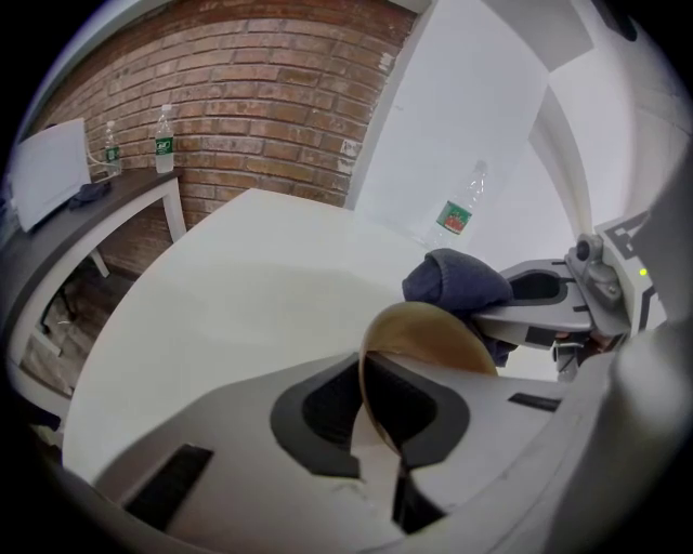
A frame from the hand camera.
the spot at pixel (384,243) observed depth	31 centimetres.
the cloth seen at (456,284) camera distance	11 centimetres.
